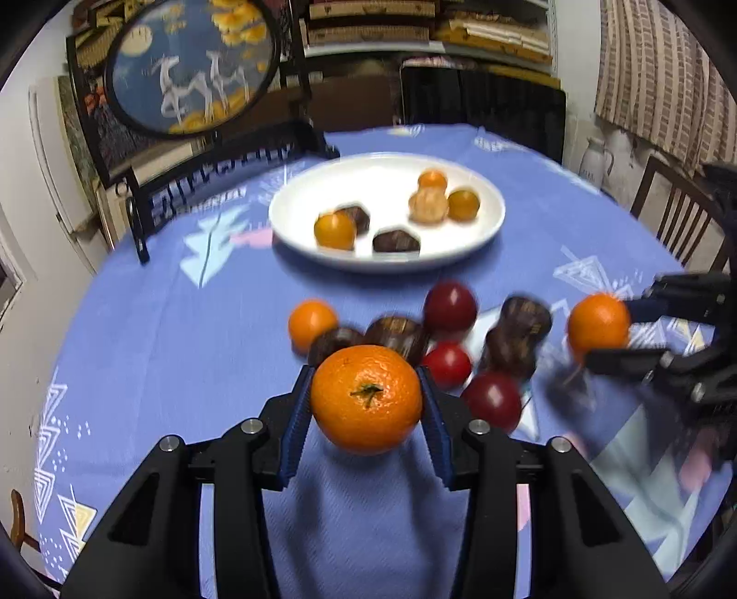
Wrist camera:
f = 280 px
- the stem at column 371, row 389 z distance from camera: 92 mm
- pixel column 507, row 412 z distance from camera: 123 mm
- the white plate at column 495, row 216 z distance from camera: 256 mm
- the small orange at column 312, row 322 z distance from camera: 179 mm
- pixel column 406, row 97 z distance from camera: 949 mm
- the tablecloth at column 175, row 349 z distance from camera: 204 mm
